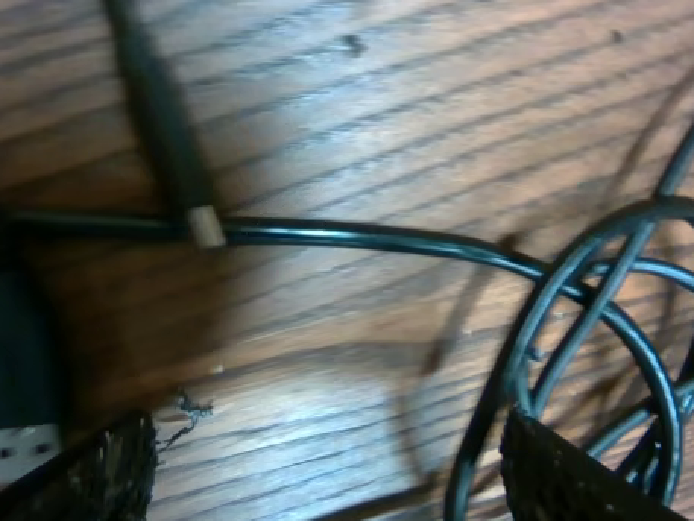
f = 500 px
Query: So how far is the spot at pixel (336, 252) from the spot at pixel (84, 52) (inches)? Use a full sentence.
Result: Measured in 3D, the distance from the spot at pixel (336, 252) to the spot at pixel (84, 52) is 2.2 in.
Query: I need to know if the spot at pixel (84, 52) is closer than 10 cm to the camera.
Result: yes
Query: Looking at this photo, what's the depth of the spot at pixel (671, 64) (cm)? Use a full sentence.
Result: In camera coordinates, the spot at pixel (671, 64) has a depth of 11.2 cm.
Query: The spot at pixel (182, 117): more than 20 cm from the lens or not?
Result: no
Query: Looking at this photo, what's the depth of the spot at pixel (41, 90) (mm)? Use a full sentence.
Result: Seen from the camera, the spot at pixel (41, 90) lies at a depth of 80 mm.
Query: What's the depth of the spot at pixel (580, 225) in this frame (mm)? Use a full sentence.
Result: In this image, the depth of the spot at pixel (580, 225) is roughly 115 mm.
